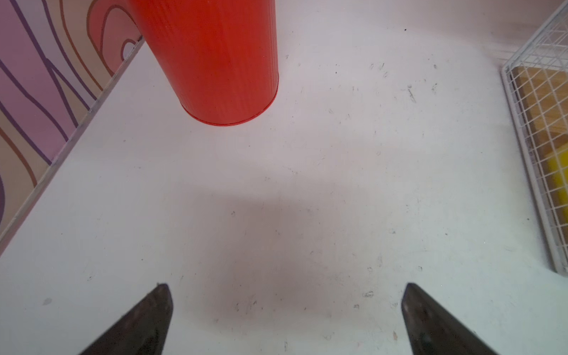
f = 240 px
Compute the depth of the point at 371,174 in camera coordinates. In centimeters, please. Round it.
21 centimeters.
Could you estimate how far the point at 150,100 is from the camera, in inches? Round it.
10 inches.
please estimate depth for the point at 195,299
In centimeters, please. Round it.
17 centimeters.
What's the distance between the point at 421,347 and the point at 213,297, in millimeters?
131 millimeters.
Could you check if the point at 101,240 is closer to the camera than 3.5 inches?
No.
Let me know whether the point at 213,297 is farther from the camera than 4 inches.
Yes.
